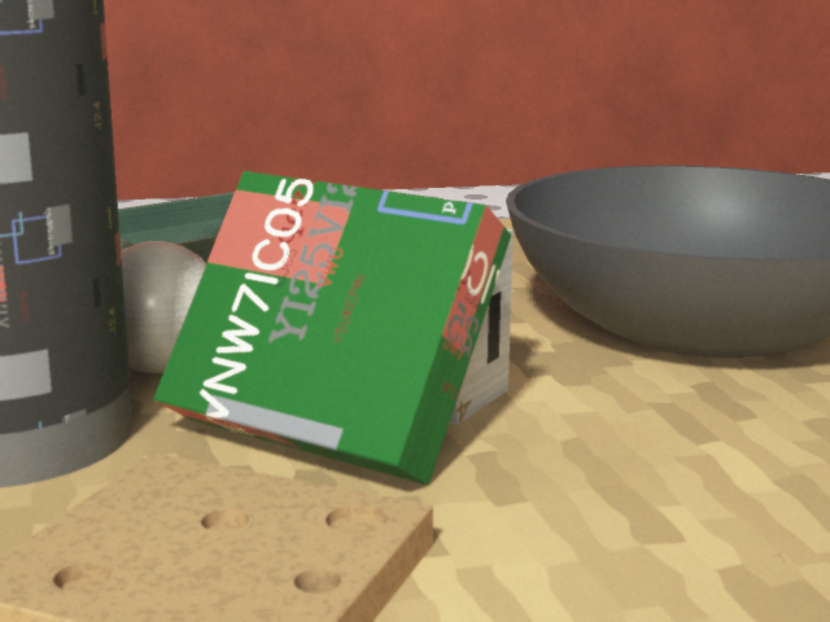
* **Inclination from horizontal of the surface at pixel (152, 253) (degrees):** 18 degrees
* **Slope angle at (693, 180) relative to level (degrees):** 74 degrees
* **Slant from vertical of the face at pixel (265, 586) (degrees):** 90 degrees
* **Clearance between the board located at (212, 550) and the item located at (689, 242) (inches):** 5 inches
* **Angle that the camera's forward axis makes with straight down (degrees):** 72 degrees
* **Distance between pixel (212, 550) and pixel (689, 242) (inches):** 11 inches
